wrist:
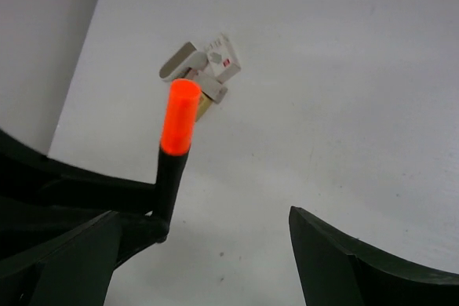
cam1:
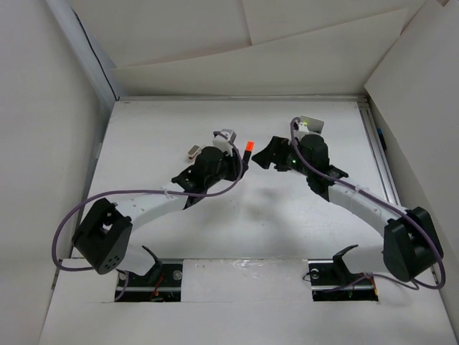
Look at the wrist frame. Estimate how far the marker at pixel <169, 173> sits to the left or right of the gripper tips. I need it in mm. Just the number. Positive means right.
-20

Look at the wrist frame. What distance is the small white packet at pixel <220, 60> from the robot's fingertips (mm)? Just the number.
277

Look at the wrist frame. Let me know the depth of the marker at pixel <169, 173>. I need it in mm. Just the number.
169

